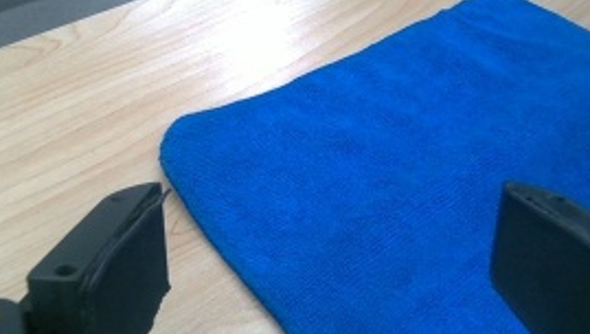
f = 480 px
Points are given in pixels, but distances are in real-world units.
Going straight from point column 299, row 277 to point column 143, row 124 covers 124 mm.
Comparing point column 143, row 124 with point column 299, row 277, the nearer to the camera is point column 299, row 277.
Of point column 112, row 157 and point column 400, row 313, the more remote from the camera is point column 112, row 157.
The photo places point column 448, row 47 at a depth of 314 mm.
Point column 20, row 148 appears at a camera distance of 243 mm.
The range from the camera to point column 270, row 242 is 212 mm.
